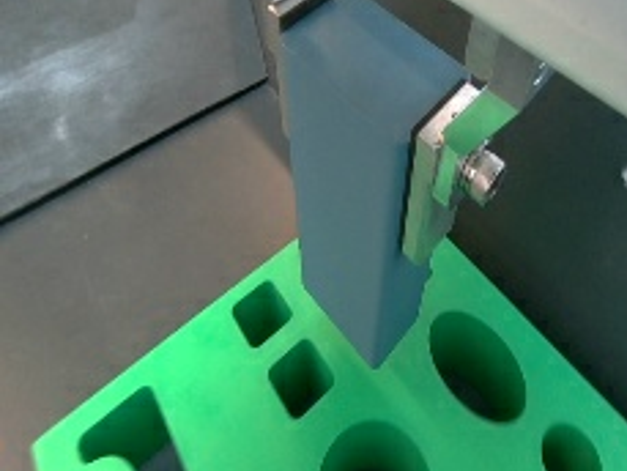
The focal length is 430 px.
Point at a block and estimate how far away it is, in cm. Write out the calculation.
Position in the image: (231, 464)
Edge pixels: (61, 423), (625, 423)
Apparent size = 625 - 61 = 564 px
True size ≈ 27.6 cm
Distance from the camera = focal length * true size / apparent size = 430 * 27.6 / 564 = 21.0 cm
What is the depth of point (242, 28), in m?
0.425
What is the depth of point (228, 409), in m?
0.213
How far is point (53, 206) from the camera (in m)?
0.359
